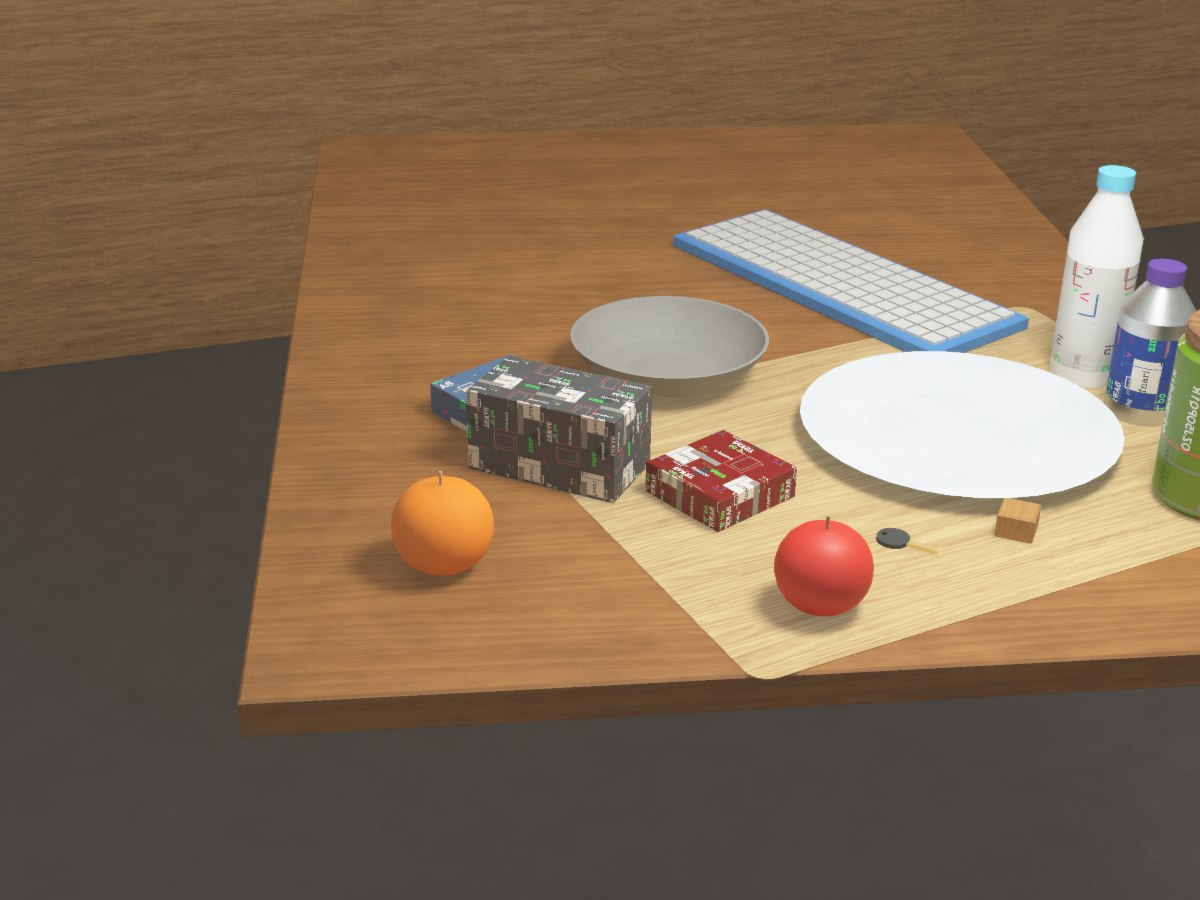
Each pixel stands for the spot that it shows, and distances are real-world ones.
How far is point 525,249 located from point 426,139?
1.261ft

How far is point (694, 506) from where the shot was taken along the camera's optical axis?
1.24 m

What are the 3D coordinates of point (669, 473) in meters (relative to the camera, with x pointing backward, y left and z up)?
(-1.252, -0.052, -0.018)

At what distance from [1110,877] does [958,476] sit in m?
1.04

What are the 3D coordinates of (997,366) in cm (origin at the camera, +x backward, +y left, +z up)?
(-145.0, -34.6, 7.3)

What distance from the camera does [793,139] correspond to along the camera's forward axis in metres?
2.06

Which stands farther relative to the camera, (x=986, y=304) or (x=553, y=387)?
(x=986, y=304)

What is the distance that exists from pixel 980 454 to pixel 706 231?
49.6 cm

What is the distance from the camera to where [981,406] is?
4.616 feet

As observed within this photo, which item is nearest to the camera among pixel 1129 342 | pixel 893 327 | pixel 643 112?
pixel 1129 342

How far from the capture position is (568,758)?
91.27 inches

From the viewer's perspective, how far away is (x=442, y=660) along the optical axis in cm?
108.6

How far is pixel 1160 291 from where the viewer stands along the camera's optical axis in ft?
4.42

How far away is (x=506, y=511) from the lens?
125.4cm

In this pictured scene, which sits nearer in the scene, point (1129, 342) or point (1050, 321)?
point (1129, 342)

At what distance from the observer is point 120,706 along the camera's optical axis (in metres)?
2.41

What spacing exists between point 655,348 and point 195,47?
2.02m
